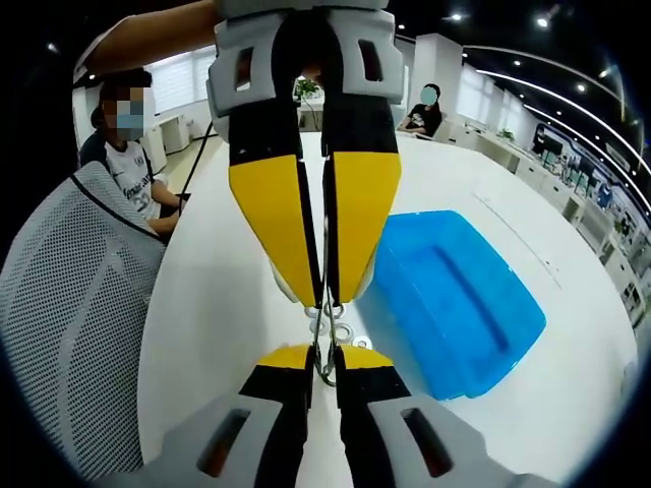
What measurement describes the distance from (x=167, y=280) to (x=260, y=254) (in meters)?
0.112

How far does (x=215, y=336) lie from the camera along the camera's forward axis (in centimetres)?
14.9

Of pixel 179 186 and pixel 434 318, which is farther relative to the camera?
pixel 179 186

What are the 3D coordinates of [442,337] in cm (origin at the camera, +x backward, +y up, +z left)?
(-11.1, -5.4, -7.1)

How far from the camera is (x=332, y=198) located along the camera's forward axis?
0.201ft

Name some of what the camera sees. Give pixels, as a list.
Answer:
- grey mesh chair (71, 306)
- thin metal tweezers (331, 327)

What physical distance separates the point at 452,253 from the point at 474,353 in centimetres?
12.0

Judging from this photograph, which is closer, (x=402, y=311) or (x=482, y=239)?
(x=402, y=311)

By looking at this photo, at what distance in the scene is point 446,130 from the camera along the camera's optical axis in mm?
3176

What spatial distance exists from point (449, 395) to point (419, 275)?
130mm

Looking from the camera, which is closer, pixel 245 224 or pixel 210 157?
pixel 245 224

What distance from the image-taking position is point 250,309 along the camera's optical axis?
0.565 ft

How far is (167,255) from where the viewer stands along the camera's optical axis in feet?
0.684

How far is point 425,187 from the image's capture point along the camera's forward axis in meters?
0.379

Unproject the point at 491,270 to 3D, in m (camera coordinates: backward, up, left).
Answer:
(-0.170, -0.022, -0.165)

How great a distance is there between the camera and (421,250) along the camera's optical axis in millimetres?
237

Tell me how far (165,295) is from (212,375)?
0.102 metres

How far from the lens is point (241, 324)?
161 millimetres
